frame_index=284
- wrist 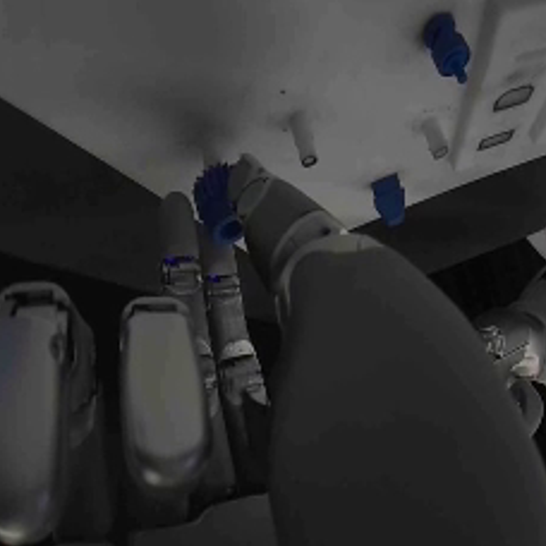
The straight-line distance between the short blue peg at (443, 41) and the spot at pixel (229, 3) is 7.6 centimetres.
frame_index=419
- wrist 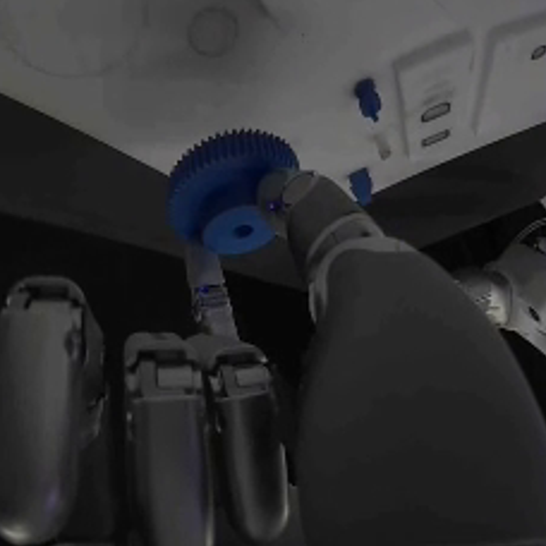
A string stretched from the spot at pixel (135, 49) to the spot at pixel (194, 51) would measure 2.8 centimetres.
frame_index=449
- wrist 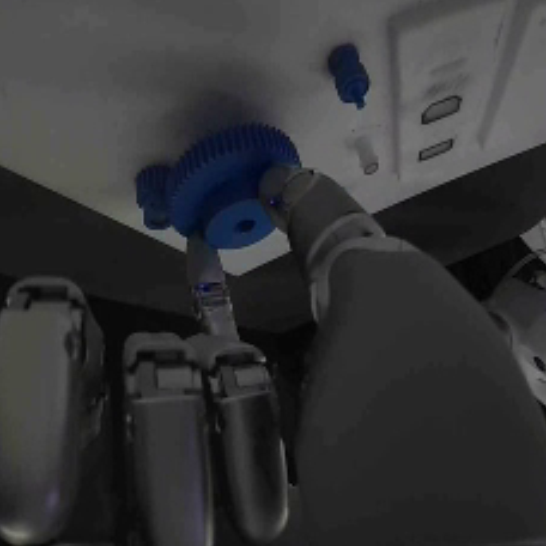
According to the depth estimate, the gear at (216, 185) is 13.7 centimetres from the camera.
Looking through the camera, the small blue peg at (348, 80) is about 11.7 centimetres away.
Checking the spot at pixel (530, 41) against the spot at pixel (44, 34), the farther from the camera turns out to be the spot at pixel (530, 41).
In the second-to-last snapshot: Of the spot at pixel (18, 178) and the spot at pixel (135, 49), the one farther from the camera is the spot at pixel (18, 178).
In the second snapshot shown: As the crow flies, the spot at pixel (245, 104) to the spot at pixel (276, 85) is 2.0 centimetres.
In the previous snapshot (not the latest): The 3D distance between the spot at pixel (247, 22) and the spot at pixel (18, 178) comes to 15.8 centimetres.
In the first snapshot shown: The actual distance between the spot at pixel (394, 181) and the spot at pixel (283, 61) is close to 11.7 centimetres.
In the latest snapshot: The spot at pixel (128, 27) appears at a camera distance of 8.6 centimetres.
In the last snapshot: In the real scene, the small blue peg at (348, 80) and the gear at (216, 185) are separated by 6.5 centimetres, point to point.
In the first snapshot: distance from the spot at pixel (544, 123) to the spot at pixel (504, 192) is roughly 14.5 centimetres
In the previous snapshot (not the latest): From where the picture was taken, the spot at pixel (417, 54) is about 16.5 centimetres away.
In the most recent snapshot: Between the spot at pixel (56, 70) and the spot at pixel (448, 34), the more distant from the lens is the spot at pixel (448, 34).
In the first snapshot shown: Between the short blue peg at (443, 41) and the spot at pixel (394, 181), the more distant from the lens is the spot at pixel (394, 181).
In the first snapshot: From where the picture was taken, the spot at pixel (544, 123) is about 15.5 centimetres away.
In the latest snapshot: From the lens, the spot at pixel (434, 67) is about 12.6 centimetres away.
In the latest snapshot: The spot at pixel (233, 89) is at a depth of 12.3 centimetres.
